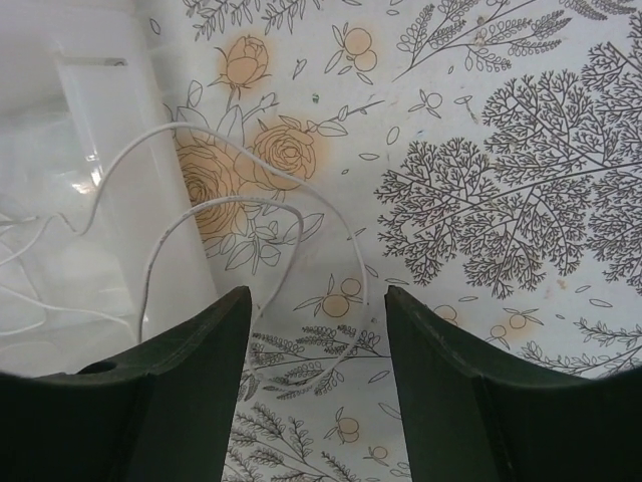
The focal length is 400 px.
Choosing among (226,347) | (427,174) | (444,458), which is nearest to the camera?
(444,458)

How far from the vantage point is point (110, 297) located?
0.183 m

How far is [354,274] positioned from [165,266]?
0.249 ft

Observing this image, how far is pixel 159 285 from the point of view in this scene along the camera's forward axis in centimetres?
13.4

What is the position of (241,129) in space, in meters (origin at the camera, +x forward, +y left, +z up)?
(0.161, 0.033, 0.048)

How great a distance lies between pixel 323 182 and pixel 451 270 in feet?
0.212

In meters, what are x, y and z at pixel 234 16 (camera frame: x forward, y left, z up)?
(0.152, 0.034, 0.089)

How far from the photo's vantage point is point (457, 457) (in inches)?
2.86

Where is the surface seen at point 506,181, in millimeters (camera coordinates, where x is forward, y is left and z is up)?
(154, -73, 25)

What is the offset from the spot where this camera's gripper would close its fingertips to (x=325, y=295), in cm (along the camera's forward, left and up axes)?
(2.3, -0.3, -0.3)

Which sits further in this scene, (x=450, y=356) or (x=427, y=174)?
(x=427, y=174)

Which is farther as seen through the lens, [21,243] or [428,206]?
[21,243]

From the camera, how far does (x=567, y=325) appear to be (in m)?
0.163

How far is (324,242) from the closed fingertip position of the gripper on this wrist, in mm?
27

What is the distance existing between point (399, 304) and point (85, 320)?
153 mm

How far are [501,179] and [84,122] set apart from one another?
149 millimetres

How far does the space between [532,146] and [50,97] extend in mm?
195

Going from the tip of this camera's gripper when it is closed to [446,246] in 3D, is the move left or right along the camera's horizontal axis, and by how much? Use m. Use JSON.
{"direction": "right", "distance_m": 0.053}

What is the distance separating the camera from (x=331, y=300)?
0.566 ft

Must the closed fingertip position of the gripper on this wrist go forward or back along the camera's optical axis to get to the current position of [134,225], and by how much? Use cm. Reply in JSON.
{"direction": "back", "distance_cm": 1.9}

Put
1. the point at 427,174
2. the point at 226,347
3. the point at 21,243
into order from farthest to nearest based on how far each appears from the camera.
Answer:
the point at 21,243, the point at 427,174, the point at 226,347

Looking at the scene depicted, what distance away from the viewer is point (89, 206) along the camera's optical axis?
174 mm

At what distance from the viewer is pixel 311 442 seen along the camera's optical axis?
0.189 metres

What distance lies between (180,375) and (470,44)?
0.147 metres

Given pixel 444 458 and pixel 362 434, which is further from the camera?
pixel 362 434

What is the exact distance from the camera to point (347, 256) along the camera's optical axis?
16.7cm

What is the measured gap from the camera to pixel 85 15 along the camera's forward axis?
0.118 meters
